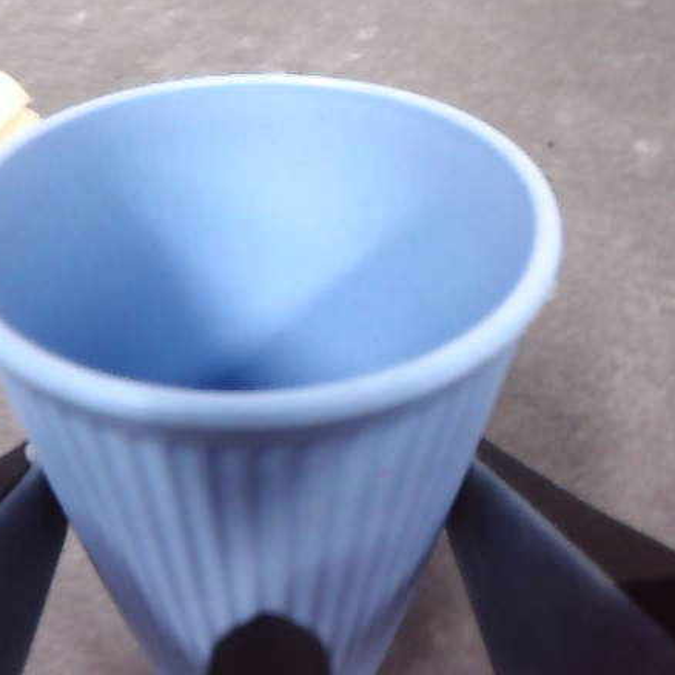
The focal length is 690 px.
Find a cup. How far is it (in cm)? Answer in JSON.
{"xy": [247, 322], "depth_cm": 13.8}
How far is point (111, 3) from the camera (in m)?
0.453
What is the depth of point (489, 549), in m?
0.107
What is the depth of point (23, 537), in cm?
10.2
